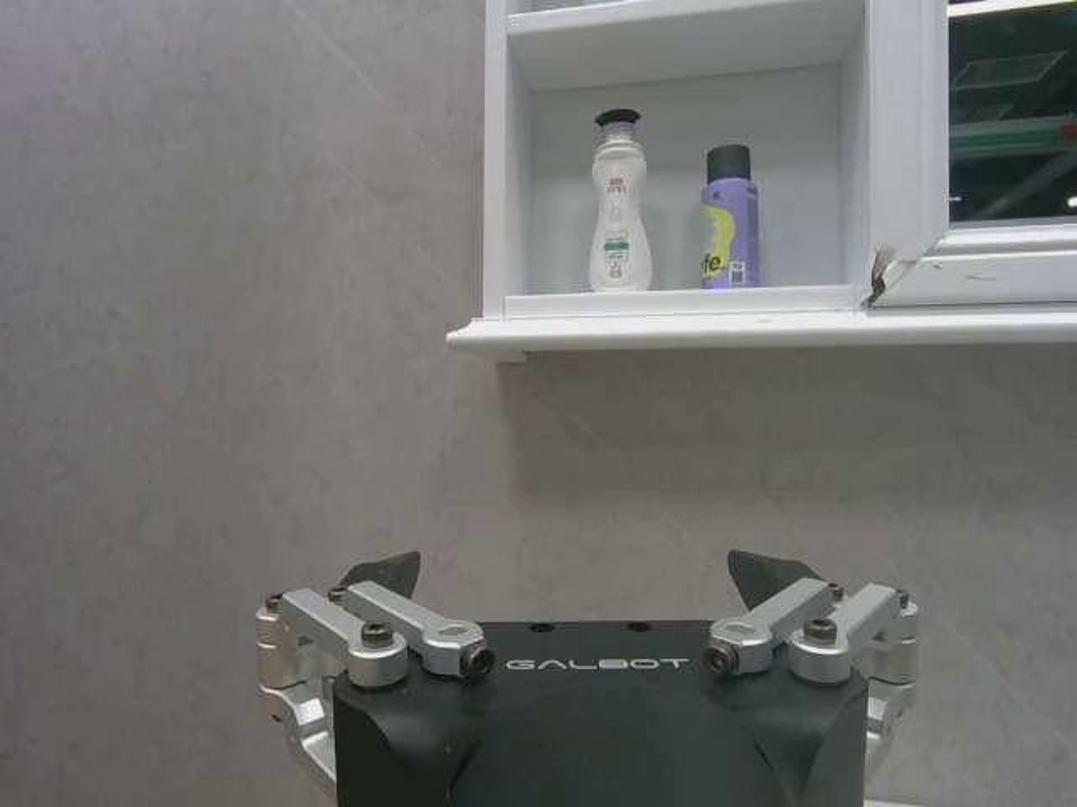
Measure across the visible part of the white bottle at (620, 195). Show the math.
Actual span ≈ 14.1 cm
Edges: (620, 110), (620, 290)
Apparent span = 290 − 110 = 180 px
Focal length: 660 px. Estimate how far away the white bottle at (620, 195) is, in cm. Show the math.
Distance from the camera = focal length × actual span ÷ apparent span = 660 × 14.1 ÷ 180 = 51.7 cm
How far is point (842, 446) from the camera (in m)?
0.537
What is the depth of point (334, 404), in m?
0.640
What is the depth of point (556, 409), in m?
0.591
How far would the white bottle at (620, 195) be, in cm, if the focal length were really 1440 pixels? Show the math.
Distance from the camera = focal length × actual span ÷ apparent span = 1440 × 14.1 ÷ 180 = 112.8 cm
